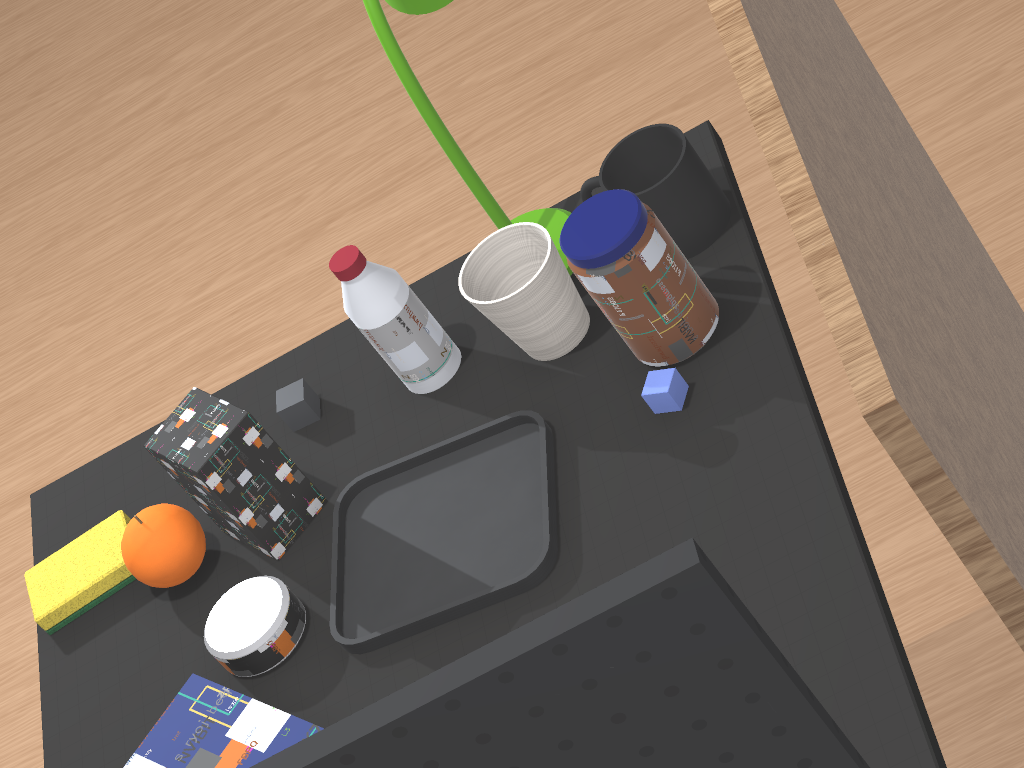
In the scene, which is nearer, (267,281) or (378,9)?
(378,9)

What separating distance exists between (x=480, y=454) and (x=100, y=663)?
392 mm

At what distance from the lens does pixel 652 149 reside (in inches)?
103.30

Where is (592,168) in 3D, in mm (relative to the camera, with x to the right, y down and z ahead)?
(116, -309, 4345)

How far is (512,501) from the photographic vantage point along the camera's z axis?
251.6cm

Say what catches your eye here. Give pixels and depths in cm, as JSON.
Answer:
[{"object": "mug", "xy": [667, 185], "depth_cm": 255.2}, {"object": "block", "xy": [298, 405], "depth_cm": 270.8}]

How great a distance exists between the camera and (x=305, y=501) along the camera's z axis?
8.616 ft

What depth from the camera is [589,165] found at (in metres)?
4.353

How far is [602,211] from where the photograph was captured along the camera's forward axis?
2.470 metres

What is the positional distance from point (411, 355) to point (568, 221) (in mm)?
230

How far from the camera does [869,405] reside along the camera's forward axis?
1.611m

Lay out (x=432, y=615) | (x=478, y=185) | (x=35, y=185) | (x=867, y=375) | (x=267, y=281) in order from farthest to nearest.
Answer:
1. (x=35, y=185)
2. (x=267, y=281)
3. (x=478, y=185)
4. (x=432, y=615)
5. (x=867, y=375)

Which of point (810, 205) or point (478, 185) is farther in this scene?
point (478, 185)

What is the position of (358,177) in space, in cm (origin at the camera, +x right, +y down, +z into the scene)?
(-23.5, -31.6, 462.7)

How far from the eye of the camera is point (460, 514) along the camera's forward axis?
2539mm

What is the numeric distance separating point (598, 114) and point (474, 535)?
6.504 feet

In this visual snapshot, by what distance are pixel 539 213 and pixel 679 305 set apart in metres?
0.276

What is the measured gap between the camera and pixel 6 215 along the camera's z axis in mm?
5076
